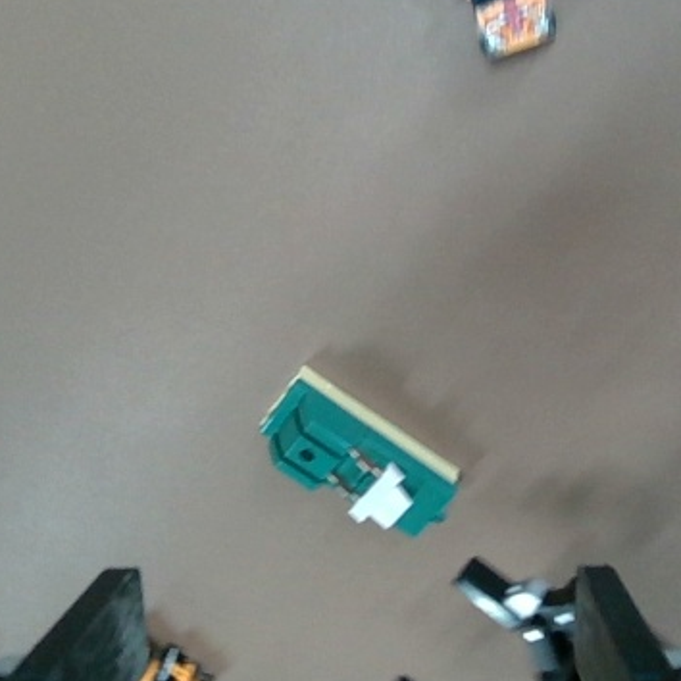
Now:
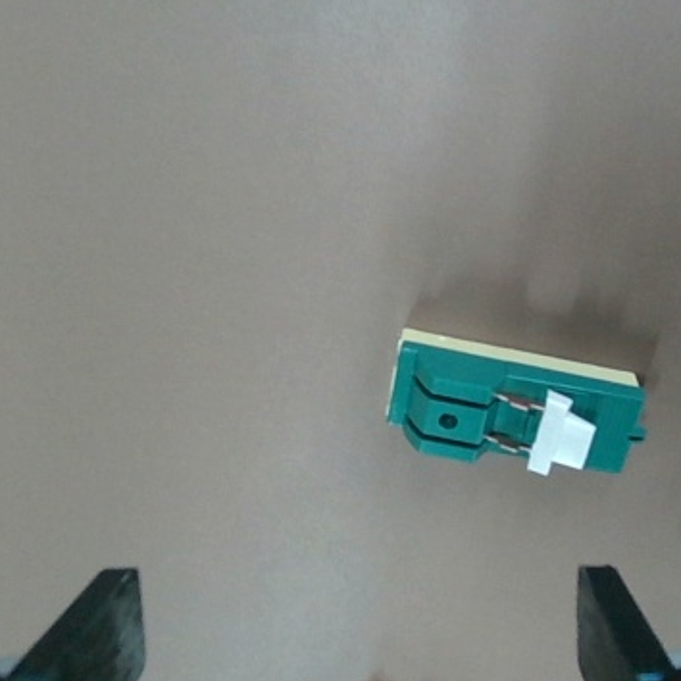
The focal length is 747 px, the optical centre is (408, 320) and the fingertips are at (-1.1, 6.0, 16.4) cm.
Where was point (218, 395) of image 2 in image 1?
[132, 351]
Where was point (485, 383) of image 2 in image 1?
[346, 439]
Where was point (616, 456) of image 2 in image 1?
[416, 526]
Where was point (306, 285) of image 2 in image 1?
[242, 300]
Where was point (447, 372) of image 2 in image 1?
[322, 419]
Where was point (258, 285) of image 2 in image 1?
[204, 283]
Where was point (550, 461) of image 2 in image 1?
[368, 514]
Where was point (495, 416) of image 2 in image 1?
[342, 464]
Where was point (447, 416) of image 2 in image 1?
[307, 452]
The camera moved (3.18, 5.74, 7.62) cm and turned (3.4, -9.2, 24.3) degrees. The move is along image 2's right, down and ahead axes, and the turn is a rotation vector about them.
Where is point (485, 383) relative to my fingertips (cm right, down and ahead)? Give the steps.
Same point in image 1: (346, 439)
Lens distortion: small
Corrected for the turn = (346, 439) rotated by (-3.4, 9.2, -24.3) degrees = (528, 474)
Shift in y = 474 - 383 = 91 px
Pixels from centre = 474 - 320 = 154 px
Depth = (focal length * move down - pixels from centre * move ahead) / shift = (747 * 5.74 - 154 * 7.62) / 91 = (4287.78 - 1173.48) / 91 = 3114.3 / 91 = 34.2 cm
Right of the camera = (x - centre x) * depth / focal length = (485 - 408) * 34.2 / 747 = 3.5 cm
Down from the camera = (y - centre y) * depth / focal length = (383 - 320) * 34.2 / 747 = 2.9 cm
Offset = (right, down, depth) - fingertips = (3.5, 2.9, 34.2) - (-1.1, 6.0, 16.4) = (4.6, -3.1, 17.8) cm
Between the fingers? no
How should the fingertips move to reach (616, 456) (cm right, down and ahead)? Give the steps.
Same point in image 1: (416, 526)
Lens distortion: small
Corrected for the turn = (416, 526) rotated by (-3.4, 9.2, -24.3) degrees = (633, 531)
Shift in y = 531 - 456 = 75 px
Pixels from centre = 531 - 320 = 211 px
Depth = (focal length * move down - pixels from centre * move ahead) / shift = (747 * 5.74 - 211 * 7.62) / 75 = (4287.78 - 1607.82) / 75 = 2679.96 / 75 = 35.7 cm
Right of the camera = (x - centre x) * depth / focal length = (616 - 408) * 35.7 / 747 = 9.9 cm
Down from the camera = (y - centre y) * depth / focal length = (456 - 320) * 35.7 / 747 = 6.5 cm
Offset = (right, down, depth) - fingertips = (9.9, 6.5, 35.7) - (-1.1, 6.0, 16.4) = (11.0, 0.5, 19.3) cm
Between the fingers? no
